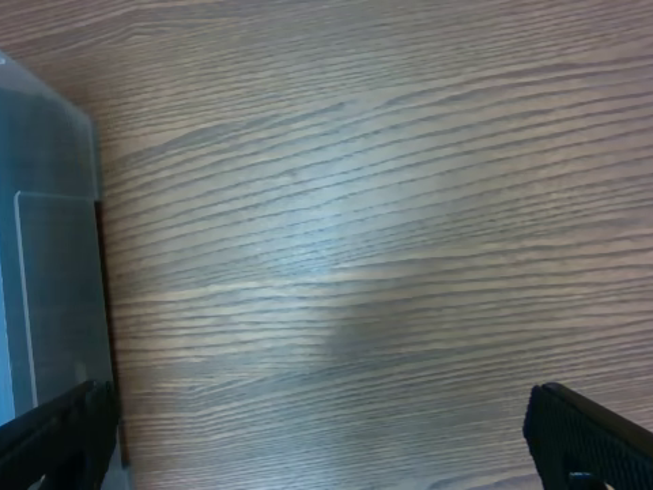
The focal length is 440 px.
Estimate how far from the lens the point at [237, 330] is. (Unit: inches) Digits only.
13.1

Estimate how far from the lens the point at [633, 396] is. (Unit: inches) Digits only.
12.4

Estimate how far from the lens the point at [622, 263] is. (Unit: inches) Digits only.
12.5

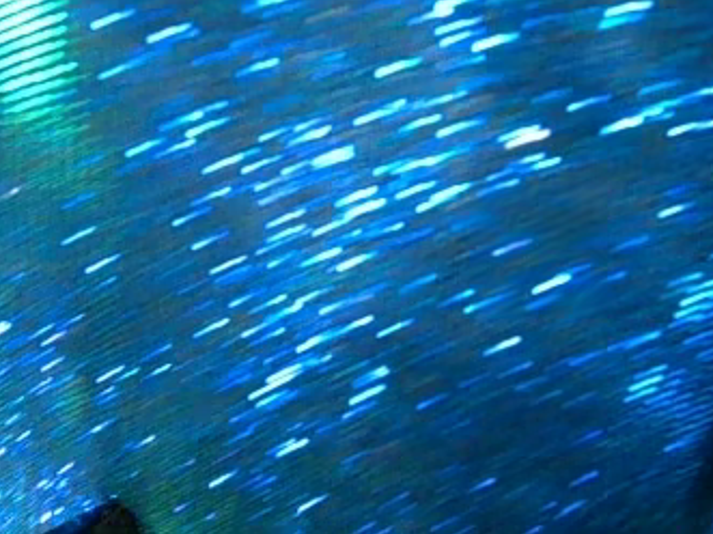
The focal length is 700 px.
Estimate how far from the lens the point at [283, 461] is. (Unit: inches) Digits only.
4.5

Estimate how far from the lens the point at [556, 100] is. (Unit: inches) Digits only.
3.5

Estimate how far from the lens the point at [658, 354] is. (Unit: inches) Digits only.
3.7

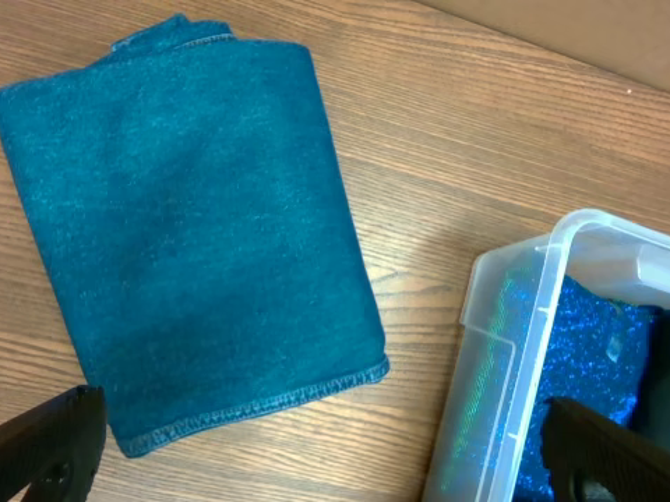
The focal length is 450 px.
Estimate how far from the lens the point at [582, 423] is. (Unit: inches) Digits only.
3.2

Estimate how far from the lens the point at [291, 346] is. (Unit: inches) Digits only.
13.1

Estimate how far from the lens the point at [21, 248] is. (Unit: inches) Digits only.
13.7

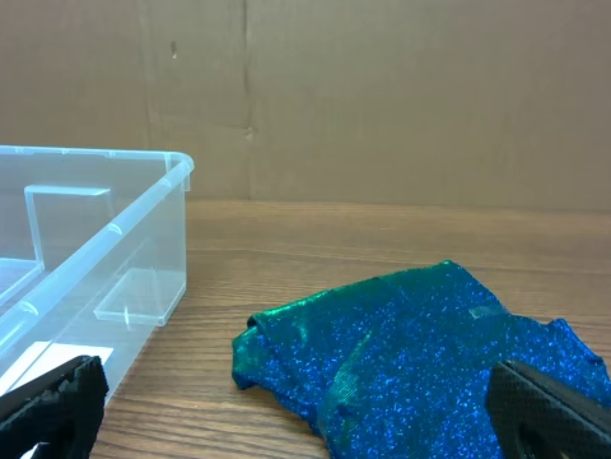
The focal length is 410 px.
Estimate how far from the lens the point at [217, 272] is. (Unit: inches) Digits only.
18.0

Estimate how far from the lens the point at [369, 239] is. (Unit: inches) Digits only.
21.0

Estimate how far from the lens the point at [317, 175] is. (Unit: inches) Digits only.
24.6

